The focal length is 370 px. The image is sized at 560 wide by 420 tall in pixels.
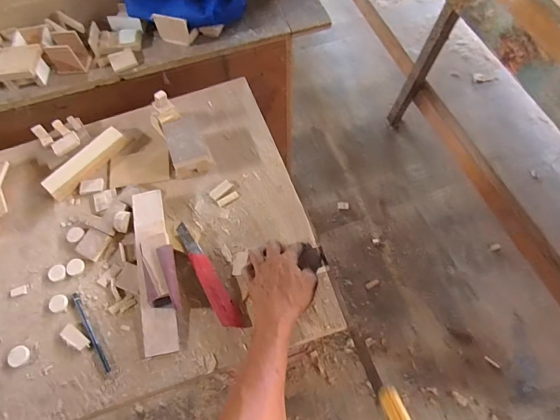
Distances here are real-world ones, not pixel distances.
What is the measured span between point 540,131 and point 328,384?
4.306ft

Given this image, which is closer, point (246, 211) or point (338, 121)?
point (246, 211)

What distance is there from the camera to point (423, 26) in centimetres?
202.5

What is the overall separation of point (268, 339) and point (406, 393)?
980 millimetres

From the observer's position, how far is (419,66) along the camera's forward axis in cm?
139.9

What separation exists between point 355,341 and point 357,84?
3.772 feet

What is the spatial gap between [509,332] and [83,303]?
130.2cm

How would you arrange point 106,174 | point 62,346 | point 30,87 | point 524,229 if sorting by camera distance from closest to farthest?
point 62,346
point 106,174
point 30,87
point 524,229

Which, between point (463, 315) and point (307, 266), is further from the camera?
point (463, 315)

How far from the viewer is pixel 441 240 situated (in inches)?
56.40

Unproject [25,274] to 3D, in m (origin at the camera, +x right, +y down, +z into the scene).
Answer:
(-0.425, 0.107, 0.581)

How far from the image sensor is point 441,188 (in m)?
1.534

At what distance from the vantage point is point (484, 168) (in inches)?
51.30

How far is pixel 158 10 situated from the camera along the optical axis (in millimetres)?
748

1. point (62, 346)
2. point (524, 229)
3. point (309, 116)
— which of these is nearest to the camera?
point (62, 346)

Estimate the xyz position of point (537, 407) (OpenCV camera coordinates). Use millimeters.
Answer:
(753, 581, 1183)

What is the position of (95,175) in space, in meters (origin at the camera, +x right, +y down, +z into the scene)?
(-0.340, -0.063, 0.651)

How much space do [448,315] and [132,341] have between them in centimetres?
111.3

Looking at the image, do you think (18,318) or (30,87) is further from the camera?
(30,87)

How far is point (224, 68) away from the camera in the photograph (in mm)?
906

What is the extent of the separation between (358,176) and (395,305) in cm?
51.8

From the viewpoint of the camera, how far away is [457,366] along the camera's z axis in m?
1.242

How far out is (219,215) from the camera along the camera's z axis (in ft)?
2.057
